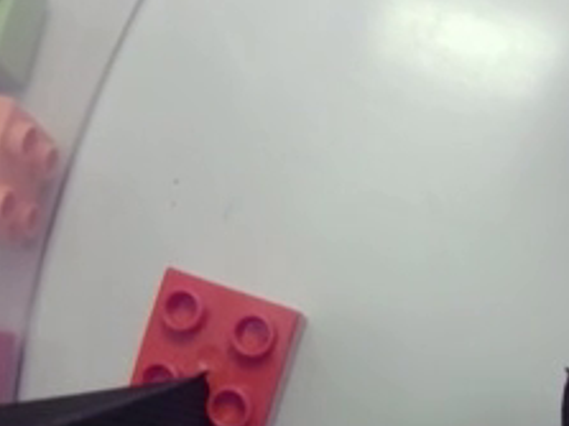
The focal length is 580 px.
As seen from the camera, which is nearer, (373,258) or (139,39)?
(373,258)

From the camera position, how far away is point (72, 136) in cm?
15.6

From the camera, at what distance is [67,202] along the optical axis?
0.15 metres

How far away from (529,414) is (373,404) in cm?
3.9

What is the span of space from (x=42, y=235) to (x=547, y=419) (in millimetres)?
139

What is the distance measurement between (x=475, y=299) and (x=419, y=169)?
36 mm

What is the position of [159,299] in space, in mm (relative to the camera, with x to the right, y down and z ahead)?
(-27, 18, 122)

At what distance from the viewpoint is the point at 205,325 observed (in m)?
0.12

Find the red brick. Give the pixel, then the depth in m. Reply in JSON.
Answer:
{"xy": [218, 358], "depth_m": 0.119}

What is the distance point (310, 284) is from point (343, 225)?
17 mm

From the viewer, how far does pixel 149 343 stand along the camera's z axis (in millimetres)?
120

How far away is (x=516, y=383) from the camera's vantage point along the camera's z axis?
0.13 m

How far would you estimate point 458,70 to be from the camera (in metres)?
0.15

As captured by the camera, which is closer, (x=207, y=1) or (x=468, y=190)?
(x=468, y=190)

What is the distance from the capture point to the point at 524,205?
13.8cm

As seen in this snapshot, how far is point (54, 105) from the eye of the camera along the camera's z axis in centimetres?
15.9

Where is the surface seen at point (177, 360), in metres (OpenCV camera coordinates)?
(-0.023, 0.031, 0.119)
